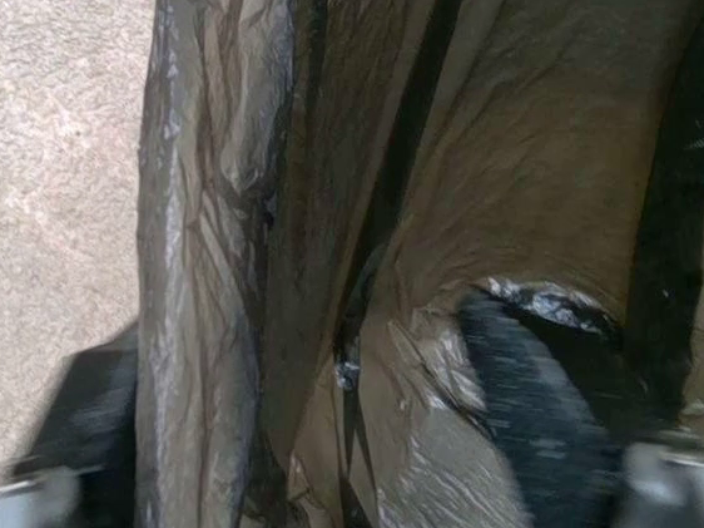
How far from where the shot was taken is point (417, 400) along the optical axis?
0.35 metres

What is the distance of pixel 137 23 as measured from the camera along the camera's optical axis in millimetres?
397

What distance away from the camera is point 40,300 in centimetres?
32.8

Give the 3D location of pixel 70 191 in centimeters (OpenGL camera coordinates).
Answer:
(-17.0, 3.3, -35.3)

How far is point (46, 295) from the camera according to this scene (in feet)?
1.08

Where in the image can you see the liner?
(375, 202)

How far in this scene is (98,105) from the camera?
14.70 inches

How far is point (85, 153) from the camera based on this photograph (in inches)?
14.26

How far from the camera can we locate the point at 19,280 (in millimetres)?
329

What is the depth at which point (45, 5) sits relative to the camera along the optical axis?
1.273ft
